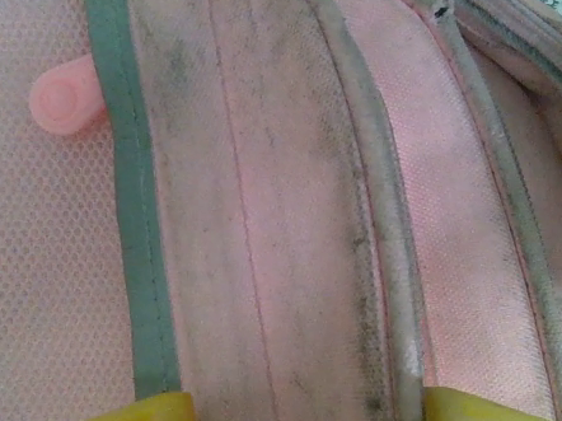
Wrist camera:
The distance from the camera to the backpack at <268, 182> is 10.4 centimeters.
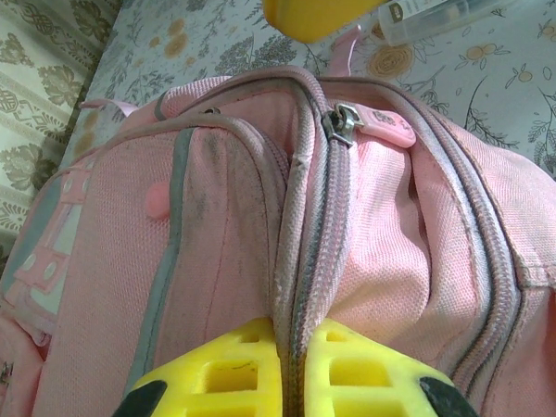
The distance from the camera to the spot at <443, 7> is 27.6 centimeters.
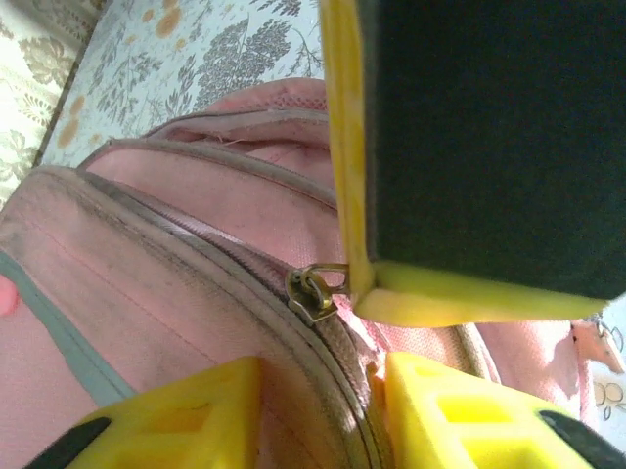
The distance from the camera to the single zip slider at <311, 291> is 8.1 centimeters.
